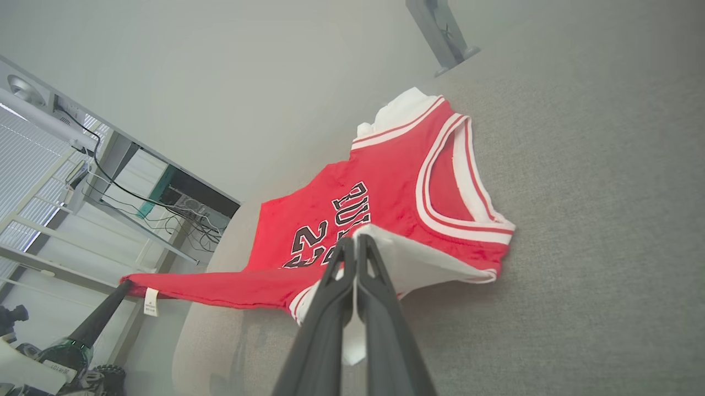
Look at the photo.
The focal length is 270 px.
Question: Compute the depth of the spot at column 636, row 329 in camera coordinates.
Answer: The camera is 6.0 in from the spot at column 636, row 329.

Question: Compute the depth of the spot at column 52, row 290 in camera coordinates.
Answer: The camera is 73.1 in from the spot at column 52, row 290.

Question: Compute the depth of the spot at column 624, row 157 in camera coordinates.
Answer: The camera is 7.5 in from the spot at column 624, row 157.

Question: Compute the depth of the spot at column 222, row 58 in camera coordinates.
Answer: The camera is 28.3 in from the spot at column 222, row 58.

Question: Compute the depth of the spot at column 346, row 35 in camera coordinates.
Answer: The camera is 25.3 in from the spot at column 346, row 35.

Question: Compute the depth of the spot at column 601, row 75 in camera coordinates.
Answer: The camera is 9.3 in from the spot at column 601, row 75.

